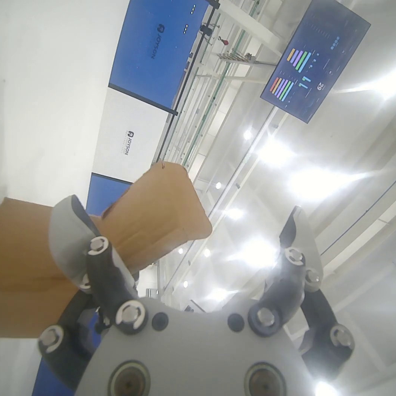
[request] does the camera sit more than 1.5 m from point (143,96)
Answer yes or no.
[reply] yes
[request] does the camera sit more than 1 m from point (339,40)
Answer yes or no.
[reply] yes
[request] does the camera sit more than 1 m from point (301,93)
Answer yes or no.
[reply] yes
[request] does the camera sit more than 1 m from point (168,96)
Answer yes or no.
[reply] yes
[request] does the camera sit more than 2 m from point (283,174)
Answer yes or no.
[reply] yes
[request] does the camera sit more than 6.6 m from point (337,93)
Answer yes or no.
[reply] no
